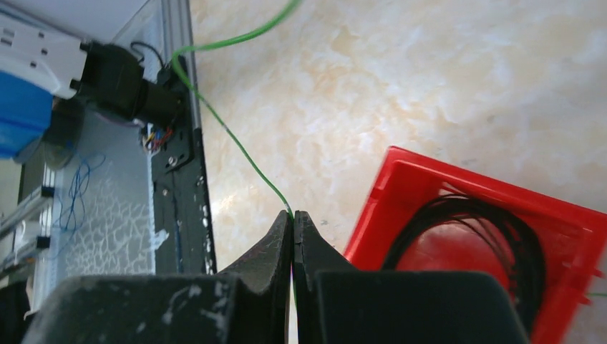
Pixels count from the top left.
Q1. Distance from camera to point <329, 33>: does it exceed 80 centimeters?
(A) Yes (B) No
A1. (B) No

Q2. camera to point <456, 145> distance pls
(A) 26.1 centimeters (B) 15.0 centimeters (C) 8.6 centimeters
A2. (A) 26.1 centimeters

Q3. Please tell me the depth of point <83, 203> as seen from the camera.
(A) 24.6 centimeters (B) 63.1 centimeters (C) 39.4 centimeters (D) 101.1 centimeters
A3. (B) 63.1 centimeters

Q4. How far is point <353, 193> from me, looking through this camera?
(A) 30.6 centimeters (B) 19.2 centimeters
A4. (A) 30.6 centimeters

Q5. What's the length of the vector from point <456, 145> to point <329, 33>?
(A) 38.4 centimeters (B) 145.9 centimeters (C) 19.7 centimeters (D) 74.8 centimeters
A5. (C) 19.7 centimeters

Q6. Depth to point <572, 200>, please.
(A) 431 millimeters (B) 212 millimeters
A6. (B) 212 millimeters

